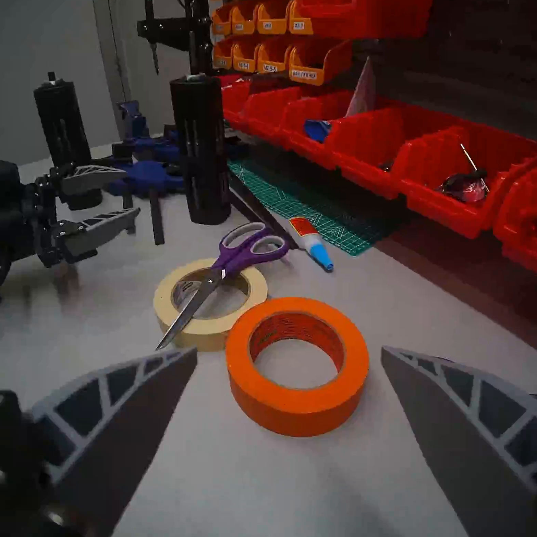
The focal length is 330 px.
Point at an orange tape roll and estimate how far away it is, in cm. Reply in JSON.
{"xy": [287, 411], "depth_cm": 22.3}
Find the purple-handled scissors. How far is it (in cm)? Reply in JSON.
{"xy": [251, 244], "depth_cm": 38.7}
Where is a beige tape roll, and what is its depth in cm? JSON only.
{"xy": [205, 333], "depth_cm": 29.3}
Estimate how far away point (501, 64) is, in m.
0.36
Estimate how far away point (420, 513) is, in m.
0.20
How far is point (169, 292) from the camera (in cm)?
33.7
